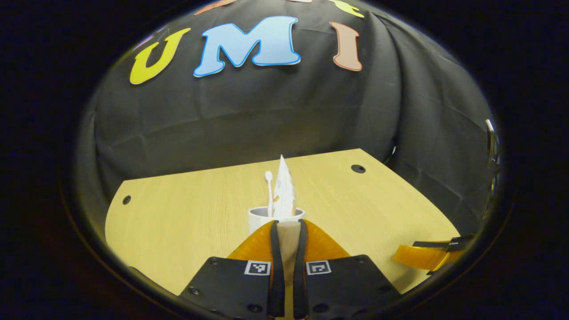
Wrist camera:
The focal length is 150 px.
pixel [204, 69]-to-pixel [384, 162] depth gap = 39.0 cm
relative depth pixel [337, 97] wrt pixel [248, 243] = 43.4 cm
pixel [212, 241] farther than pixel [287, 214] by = 7.6 cm
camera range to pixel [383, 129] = 64.7 cm
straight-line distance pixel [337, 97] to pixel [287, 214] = 58.6 cm
